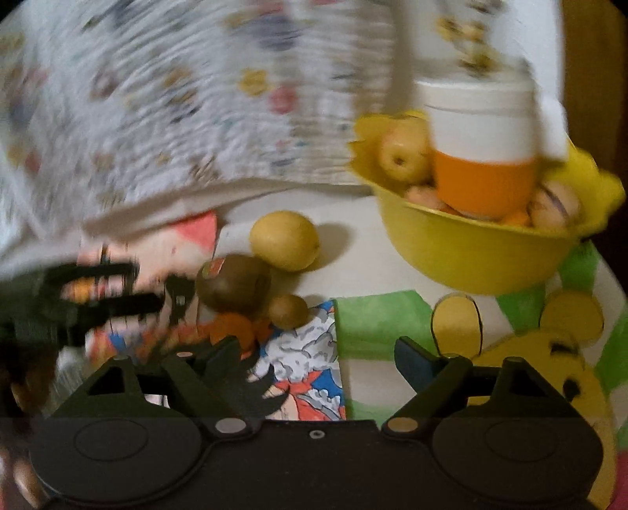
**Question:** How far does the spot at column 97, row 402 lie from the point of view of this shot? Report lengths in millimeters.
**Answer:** 53 mm.

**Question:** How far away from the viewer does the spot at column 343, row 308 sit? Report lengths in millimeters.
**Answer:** Its depth is about 227 mm.

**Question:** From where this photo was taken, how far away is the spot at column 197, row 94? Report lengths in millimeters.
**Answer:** Estimated at 218 mm.

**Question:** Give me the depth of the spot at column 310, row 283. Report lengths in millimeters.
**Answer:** Its depth is about 255 mm.

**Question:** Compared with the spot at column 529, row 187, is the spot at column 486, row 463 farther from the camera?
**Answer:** No

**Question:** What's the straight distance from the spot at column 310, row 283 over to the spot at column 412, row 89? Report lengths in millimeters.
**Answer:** 217 mm or so.

